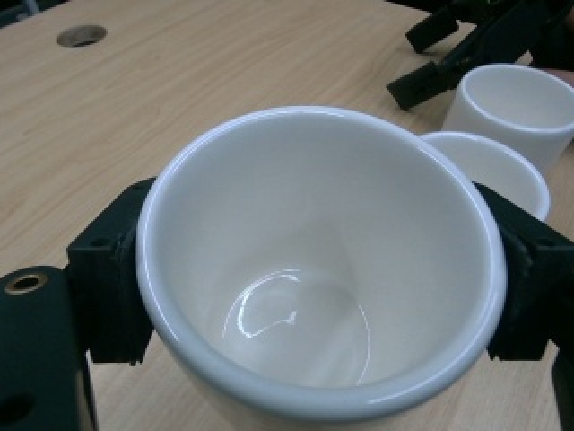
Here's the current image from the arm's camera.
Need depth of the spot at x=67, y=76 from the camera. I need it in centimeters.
roughly 34.3cm
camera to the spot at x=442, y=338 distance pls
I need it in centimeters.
roughly 7.6cm
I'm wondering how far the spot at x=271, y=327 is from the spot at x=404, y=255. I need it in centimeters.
roughly 4.6cm
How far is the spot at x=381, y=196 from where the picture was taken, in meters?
roughly 0.103m
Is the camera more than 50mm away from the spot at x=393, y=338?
yes
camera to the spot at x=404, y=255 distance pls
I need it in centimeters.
roughly 10.2cm
